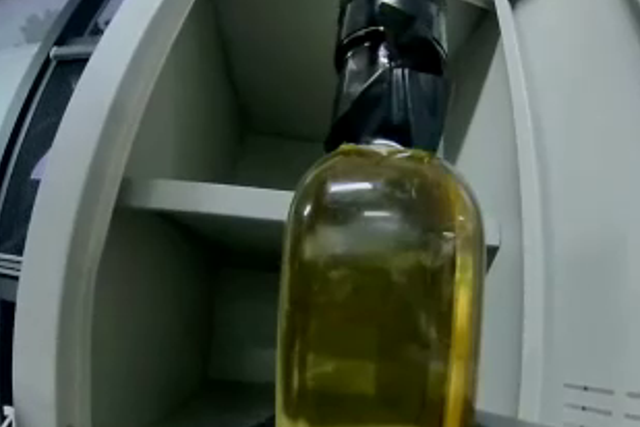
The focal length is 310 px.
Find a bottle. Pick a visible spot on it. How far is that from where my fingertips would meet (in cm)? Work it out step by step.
Where the fingertips would meet: pixel (348, 397), depth ≈ 10.7 cm
Bottle: pixel (386, 233), depth ≈ 6.2 cm
Forward = object depth - fingertip depth = 6.2 - 10.7 = -4.5 cm
Right of the fingertips ≈ 1.1 cm
Down from the fingertips ≈ -5.7 cm
Distance = sqrt(forward^2 + right^2 + down^2) = sqrt((-4.5)^2 + 1.1^2 + (-5.7)^2) = 7.3 cm
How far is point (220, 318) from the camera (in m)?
0.49
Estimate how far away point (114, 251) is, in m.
0.18
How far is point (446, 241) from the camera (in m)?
0.06
